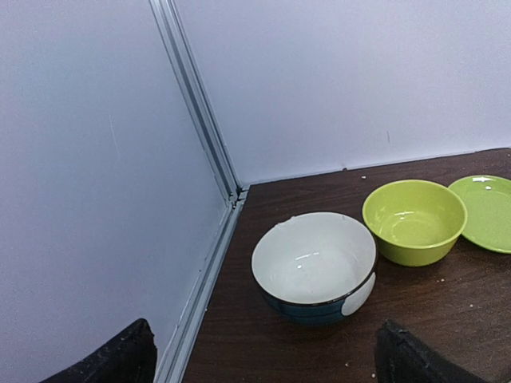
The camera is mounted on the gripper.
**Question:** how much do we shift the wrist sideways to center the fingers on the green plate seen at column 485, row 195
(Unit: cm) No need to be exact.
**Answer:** right 30 centimeters

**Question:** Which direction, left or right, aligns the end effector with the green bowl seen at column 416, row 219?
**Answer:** right

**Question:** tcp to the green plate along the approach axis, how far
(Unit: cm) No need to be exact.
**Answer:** 20 centimeters

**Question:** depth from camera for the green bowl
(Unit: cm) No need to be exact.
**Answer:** 28 centimeters

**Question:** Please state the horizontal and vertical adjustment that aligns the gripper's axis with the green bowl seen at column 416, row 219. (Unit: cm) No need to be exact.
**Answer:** right 18 centimeters, down 5 centimeters

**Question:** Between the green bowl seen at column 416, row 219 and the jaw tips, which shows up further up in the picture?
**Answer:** the green bowl seen at column 416, row 219

